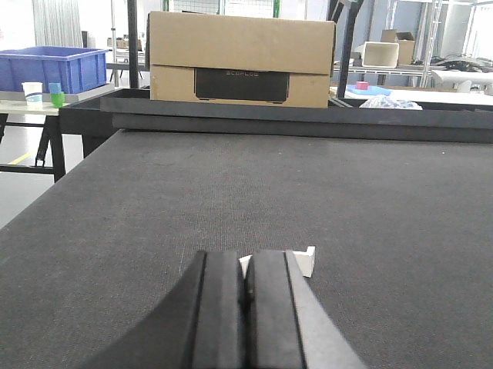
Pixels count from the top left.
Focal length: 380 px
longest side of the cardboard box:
45.1 centimeters
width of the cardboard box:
20.7 centimeters
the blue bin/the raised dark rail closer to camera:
the raised dark rail
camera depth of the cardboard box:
93.1 centimeters
